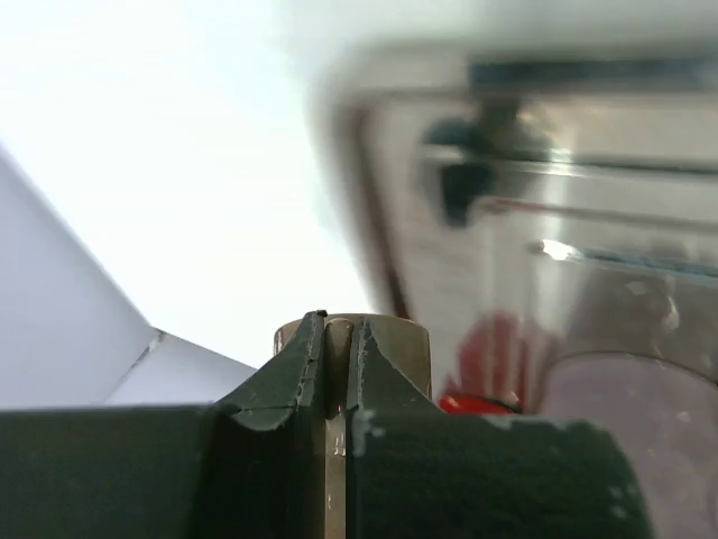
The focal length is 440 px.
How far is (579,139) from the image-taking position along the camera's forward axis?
0.15 metres

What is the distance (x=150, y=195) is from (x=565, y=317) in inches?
11.63

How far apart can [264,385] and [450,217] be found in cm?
14.5

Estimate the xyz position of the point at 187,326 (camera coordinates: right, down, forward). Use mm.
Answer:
(-195, 59, 508)

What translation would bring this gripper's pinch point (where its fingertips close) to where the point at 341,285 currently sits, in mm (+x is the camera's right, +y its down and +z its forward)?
(-5, -10, 145)

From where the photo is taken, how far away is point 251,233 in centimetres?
30.2

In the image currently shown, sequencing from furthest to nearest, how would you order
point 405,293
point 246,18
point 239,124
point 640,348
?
point 405,293, point 239,124, point 640,348, point 246,18

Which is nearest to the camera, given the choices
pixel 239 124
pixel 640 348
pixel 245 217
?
pixel 640 348

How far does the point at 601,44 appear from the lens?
0.13m

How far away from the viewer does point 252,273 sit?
13.51 inches

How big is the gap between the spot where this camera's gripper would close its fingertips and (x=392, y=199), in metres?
0.09

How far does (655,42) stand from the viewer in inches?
4.93

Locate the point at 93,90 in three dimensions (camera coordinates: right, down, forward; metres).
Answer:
(-0.165, -0.115, 0.273)

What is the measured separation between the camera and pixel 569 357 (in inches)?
9.34

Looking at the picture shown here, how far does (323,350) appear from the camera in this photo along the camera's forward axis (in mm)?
108

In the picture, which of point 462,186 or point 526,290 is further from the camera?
point 526,290

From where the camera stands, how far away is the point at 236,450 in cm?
4.1

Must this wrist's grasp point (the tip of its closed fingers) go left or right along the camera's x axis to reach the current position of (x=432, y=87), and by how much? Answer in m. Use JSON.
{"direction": "right", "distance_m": 0.033}

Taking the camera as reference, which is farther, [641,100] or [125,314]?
[125,314]

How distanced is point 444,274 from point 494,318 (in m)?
0.04

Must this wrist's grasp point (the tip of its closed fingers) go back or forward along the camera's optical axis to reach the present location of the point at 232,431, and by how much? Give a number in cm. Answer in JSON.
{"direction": "back", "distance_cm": 11.0}

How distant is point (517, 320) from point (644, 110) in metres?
0.12

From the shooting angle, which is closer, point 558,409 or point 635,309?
point 635,309

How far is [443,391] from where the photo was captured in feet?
1.08

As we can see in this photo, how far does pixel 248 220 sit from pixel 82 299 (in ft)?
1.10

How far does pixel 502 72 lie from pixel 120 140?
10.17 inches

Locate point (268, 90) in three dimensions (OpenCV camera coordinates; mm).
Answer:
(-41, -86, 206)
